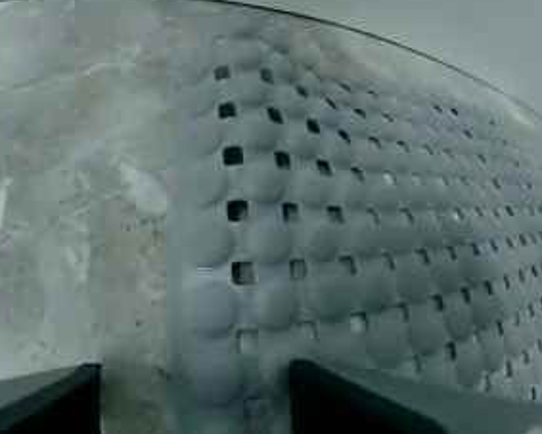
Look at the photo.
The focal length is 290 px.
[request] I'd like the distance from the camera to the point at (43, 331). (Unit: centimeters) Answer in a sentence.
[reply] The point at (43, 331) is at a depth of 8.8 centimeters.
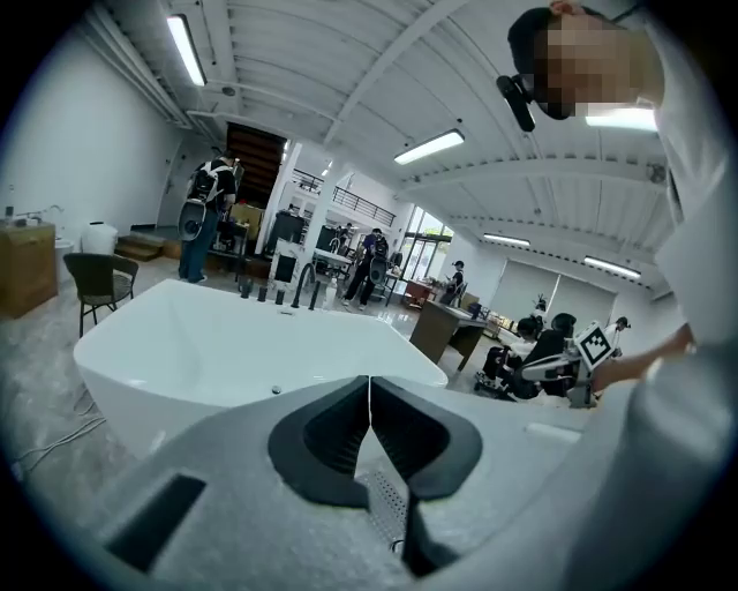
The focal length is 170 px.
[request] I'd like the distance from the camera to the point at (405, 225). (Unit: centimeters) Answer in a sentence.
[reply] The point at (405, 225) is at a depth of 512.1 centimeters.
